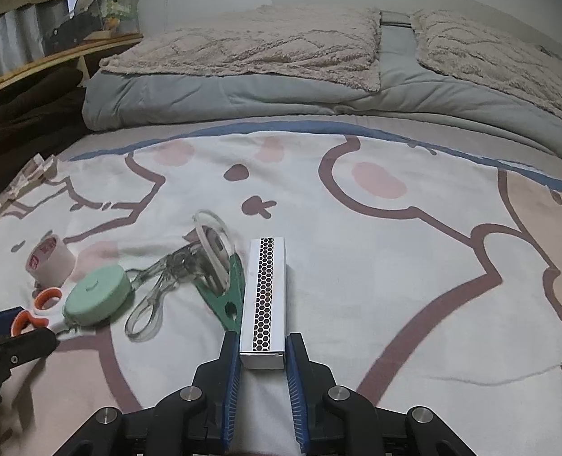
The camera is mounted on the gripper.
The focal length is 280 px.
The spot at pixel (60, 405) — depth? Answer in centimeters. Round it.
9
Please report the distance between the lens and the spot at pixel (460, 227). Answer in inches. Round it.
7
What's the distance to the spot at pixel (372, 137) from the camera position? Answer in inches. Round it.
10
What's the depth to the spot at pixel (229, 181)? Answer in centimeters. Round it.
24
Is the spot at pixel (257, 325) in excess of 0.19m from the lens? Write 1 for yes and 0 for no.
0
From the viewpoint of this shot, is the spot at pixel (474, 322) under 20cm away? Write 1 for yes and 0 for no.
1
